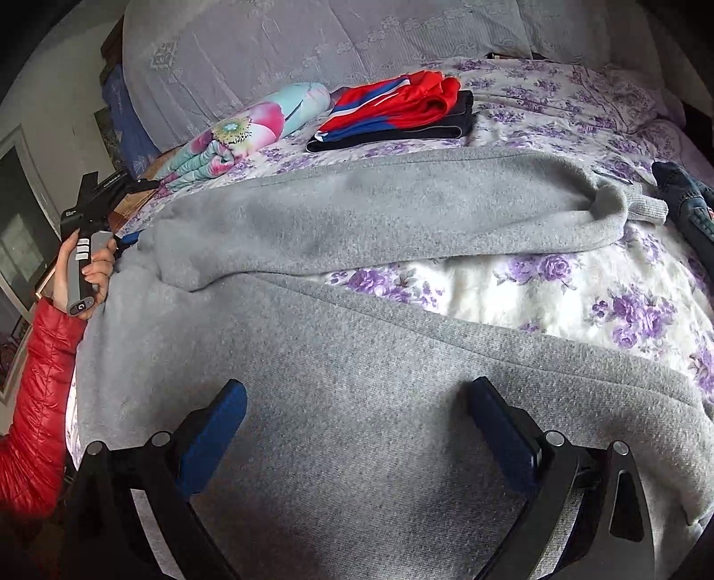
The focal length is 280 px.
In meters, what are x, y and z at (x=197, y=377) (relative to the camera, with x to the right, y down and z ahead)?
(-0.091, 0.042, 0.132)

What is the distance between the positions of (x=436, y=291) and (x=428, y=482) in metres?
0.097

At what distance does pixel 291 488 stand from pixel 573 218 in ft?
0.729

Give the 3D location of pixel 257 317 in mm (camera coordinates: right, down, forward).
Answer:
(-59, 8, 152)

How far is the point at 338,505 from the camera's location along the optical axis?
0.267 ft

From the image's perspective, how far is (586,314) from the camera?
108 millimetres

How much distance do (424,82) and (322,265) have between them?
0.383m

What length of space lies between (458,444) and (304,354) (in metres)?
0.080

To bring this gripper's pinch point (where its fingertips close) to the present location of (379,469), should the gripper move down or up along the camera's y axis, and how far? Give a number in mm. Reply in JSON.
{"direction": "down", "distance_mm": 25}

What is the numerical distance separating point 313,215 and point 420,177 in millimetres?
116

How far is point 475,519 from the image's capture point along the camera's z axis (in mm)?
68

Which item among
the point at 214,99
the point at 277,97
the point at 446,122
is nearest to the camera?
the point at 446,122

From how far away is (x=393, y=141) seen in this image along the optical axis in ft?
1.126

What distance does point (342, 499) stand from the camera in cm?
8.3

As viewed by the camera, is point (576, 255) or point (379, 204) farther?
point (379, 204)

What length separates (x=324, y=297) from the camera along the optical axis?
0.146 m

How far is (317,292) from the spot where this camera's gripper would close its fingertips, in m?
0.053

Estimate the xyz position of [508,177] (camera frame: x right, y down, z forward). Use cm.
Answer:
(14.1, -11.9, 21.2)

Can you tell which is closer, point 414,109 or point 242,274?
point 242,274

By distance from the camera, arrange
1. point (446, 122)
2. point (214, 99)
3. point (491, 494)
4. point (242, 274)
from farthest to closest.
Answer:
point (214, 99) > point (446, 122) > point (242, 274) > point (491, 494)

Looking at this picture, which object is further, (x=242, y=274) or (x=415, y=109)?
(x=415, y=109)

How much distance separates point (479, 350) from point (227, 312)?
0.489ft

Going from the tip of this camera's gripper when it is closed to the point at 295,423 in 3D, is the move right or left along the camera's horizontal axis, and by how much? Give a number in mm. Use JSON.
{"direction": "left", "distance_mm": 28}

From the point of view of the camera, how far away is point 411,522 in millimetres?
73

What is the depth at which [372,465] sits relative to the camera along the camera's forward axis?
9.0 cm

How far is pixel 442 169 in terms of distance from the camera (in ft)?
0.782

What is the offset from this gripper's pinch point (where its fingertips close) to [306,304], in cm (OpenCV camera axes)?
(-2.9, -3.6, 1.8)
